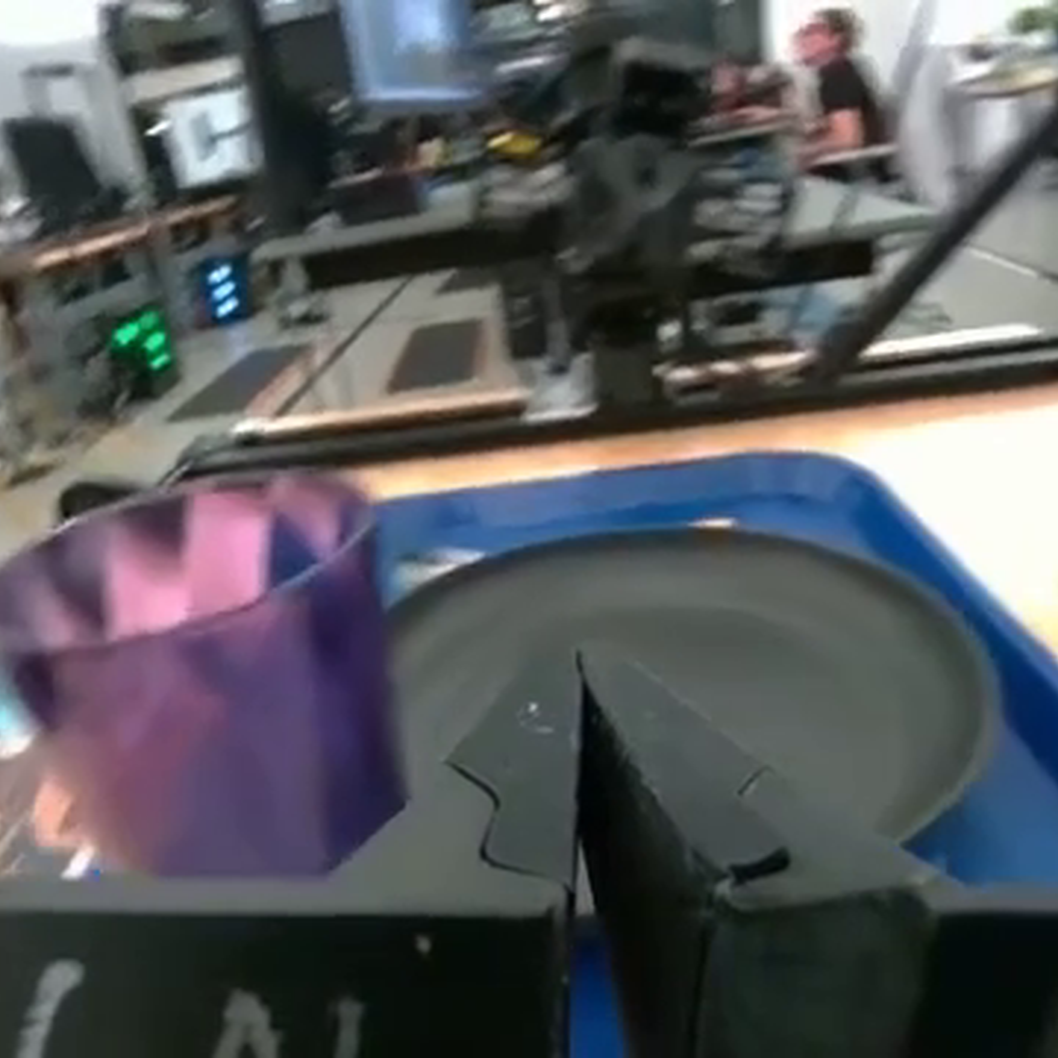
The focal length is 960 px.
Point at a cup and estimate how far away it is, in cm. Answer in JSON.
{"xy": [198, 706], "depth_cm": 19.2}
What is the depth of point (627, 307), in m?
0.723
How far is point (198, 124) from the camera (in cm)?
578.3
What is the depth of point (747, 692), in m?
0.393
